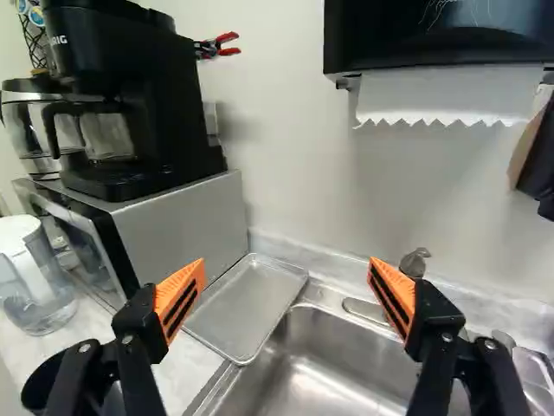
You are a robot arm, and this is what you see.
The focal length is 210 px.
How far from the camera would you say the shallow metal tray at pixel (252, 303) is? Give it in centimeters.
Roughly 57.1 cm.
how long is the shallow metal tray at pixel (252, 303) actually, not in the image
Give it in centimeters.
Roughly 32.1 cm.
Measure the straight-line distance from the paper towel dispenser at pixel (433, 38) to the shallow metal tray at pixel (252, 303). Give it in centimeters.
Roughly 61.3 cm.
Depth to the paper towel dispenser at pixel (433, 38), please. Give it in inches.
Roughly 8.6 in.
